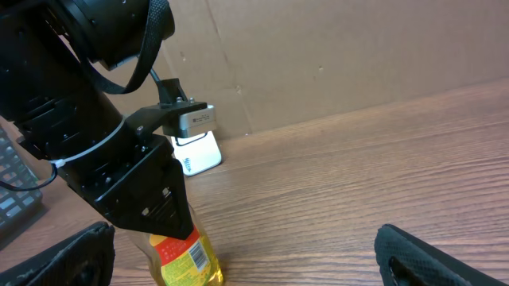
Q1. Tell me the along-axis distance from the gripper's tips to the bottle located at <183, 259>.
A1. 10.2 centimeters.

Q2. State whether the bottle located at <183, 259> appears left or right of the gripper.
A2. Confirmed: left.

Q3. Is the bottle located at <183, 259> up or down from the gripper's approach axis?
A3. Move down.

